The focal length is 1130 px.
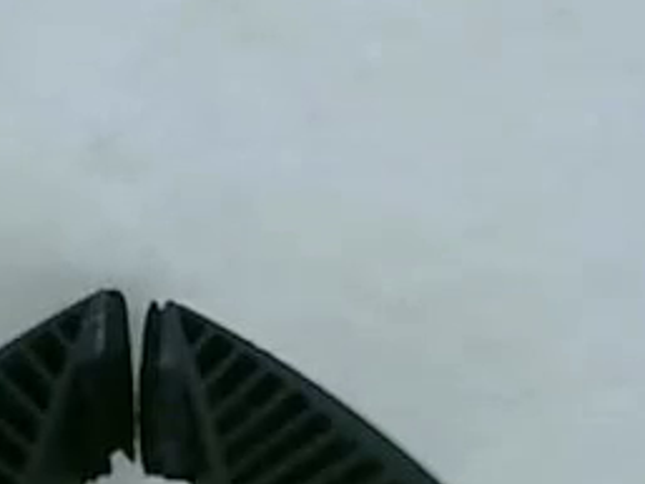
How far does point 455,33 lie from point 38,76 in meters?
0.045

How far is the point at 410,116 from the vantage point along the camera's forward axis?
127mm

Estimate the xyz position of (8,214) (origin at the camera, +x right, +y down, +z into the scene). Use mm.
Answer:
(-36, -3, 127)

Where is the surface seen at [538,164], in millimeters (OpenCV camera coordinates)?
(24, -9, 131)

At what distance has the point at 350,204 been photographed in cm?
13.1

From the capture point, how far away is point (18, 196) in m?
0.126

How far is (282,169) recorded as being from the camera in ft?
0.422

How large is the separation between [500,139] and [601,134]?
0.43 inches

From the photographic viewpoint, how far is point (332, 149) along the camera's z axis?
0.128 metres

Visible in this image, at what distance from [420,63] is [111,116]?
0.034 m

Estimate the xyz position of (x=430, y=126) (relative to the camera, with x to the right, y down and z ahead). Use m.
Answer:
(0.012, -0.013, 0.128)

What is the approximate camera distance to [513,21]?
122mm

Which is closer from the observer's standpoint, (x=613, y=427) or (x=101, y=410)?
(x=101, y=410)

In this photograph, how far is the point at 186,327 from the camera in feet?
0.393

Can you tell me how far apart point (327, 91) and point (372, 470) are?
0.045 metres

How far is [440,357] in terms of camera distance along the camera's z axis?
0.142m

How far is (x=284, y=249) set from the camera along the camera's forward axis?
0.133m

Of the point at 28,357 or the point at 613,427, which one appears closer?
the point at 28,357

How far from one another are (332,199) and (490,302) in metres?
0.024

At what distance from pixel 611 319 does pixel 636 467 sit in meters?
0.023
